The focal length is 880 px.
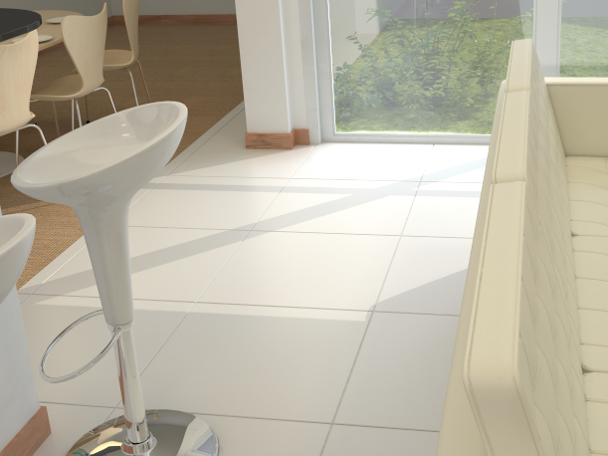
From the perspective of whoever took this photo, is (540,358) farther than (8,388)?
No

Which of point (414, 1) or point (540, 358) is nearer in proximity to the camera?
point (540, 358)

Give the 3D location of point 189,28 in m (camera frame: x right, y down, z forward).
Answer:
(-1.19, -2.09, 9.23)

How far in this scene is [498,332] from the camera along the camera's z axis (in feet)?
4.25

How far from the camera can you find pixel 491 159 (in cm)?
255

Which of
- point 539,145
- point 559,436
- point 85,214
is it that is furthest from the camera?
point 539,145

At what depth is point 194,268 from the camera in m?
3.76

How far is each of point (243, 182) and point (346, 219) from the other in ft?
2.62

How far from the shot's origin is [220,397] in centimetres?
286

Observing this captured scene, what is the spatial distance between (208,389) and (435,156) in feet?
7.93

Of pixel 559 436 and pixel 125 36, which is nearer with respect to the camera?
pixel 559 436

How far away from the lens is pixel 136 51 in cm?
555

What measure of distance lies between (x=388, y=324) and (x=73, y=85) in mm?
2745

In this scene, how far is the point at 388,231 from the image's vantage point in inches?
156

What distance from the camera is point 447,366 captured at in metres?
2.91

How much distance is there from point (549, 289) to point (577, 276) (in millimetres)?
740

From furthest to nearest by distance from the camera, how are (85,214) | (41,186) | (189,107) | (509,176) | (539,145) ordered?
(189,107) → (539,145) → (85,214) → (41,186) → (509,176)

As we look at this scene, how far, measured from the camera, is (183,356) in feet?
10.2

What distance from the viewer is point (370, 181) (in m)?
4.59

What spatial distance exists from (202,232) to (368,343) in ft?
4.26

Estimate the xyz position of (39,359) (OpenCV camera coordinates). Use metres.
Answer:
(-0.91, 0.45, 3.17)

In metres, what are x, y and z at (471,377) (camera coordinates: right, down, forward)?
(0.23, 0.21, 1.21)

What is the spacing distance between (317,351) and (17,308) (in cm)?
101
